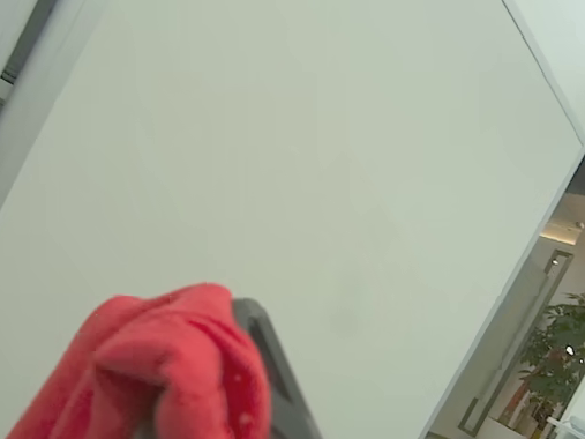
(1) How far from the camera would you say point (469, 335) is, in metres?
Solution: About 1.171 metres.
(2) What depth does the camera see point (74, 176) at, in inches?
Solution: Around 21.9 inches.
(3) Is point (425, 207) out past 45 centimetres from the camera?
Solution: yes
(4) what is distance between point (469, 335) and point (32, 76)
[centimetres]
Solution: The distance is about 95.9 centimetres.
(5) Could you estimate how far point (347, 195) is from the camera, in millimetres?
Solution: Maybe 823 millimetres.
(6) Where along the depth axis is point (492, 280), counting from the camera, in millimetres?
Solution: Its depth is about 1161 millimetres.
